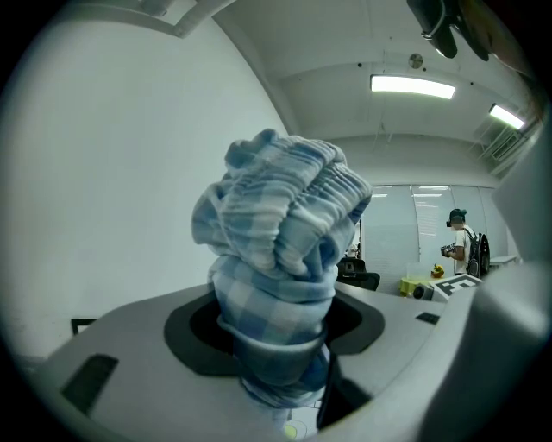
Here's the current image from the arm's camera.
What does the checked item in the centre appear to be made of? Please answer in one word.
Fabric
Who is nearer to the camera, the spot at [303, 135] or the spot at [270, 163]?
the spot at [270, 163]
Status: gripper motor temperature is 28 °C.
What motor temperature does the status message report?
28 °C
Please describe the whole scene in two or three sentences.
A bunched, blue and white checked item with gathered edges stands upright in the centre, above grey and black parts at the bottom of the view. Behind it is a room with plain pale walls and rectangular ceiling lights. On the right, a person wearing dark headgear and a backpack stands in the background.
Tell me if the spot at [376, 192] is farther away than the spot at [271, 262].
yes
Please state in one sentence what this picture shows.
A wide-angle wrist or gripper camera view shows a bunched blue and white checked cloth item close to the camera, with a bright indoor room behind it.
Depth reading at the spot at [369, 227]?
roughly 218.0 cm
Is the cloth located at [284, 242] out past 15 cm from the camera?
no
